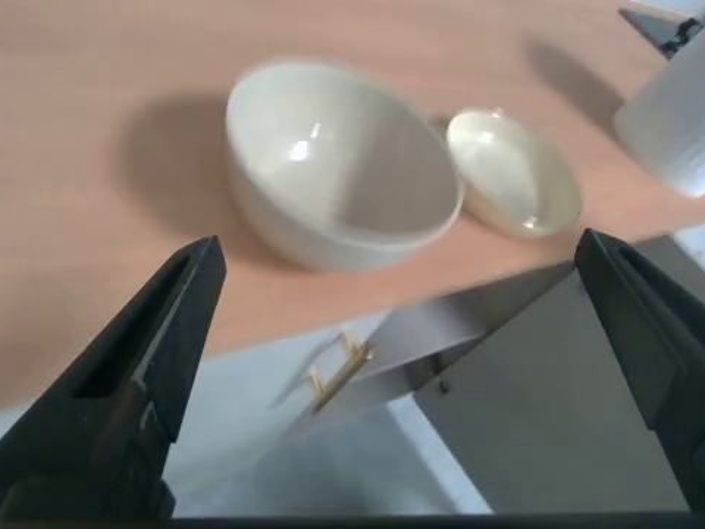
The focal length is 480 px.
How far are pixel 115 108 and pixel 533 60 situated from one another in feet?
1.856

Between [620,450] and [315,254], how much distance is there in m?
0.662

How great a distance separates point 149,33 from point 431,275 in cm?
25.4

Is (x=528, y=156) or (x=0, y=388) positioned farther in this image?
(x=528, y=156)

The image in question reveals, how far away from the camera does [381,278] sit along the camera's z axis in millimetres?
280

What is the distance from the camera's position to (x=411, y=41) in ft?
1.678

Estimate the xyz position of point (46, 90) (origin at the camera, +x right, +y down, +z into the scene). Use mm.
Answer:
(-167, -95, 266)

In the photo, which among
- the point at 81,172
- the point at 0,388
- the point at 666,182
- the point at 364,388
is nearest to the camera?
the point at 0,388

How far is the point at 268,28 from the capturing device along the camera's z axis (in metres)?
0.403

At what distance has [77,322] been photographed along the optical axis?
0.197 meters

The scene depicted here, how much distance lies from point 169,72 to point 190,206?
0.383 ft

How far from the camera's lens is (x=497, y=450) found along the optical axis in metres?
0.871

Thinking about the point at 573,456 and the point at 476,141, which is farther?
the point at 573,456

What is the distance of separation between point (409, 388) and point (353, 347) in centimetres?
63.1

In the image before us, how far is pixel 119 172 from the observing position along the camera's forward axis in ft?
0.825

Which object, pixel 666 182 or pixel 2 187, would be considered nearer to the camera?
pixel 2 187

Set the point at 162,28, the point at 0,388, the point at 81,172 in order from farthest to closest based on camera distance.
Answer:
1. the point at 162,28
2. the point at 81,172
3. the point at 0,388

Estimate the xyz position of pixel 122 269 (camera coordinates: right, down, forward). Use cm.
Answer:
(-10.4, 0.2, 22.0)

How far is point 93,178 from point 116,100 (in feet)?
0.215

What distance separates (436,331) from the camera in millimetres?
777

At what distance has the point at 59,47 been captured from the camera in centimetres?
29.0

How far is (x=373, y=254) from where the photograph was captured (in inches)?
9.29

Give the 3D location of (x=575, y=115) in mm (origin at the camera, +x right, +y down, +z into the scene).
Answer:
(275, -184, 583)
